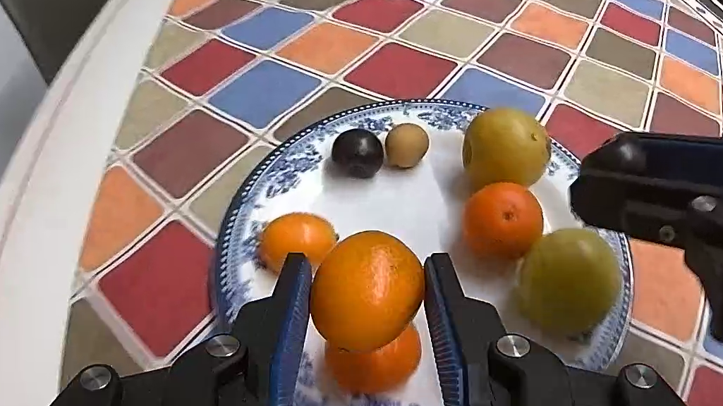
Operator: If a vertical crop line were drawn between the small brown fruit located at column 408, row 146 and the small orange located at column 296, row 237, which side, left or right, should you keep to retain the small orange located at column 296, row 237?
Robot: left
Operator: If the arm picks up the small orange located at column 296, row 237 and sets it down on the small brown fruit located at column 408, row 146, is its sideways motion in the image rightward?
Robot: yes
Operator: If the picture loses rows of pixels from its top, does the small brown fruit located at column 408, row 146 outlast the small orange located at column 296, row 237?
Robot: no
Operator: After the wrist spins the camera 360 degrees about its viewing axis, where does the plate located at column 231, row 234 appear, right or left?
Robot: left
